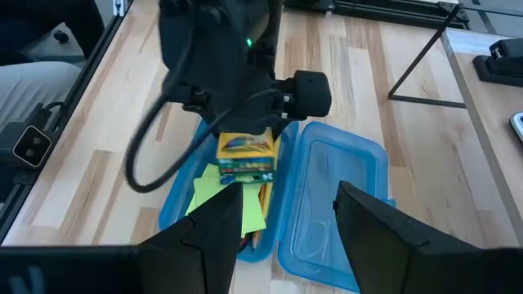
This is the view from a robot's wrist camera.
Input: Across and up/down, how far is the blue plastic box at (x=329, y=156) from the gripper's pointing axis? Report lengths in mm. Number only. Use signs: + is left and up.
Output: [-90, -100]
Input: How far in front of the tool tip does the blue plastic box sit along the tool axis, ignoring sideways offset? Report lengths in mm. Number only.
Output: 286
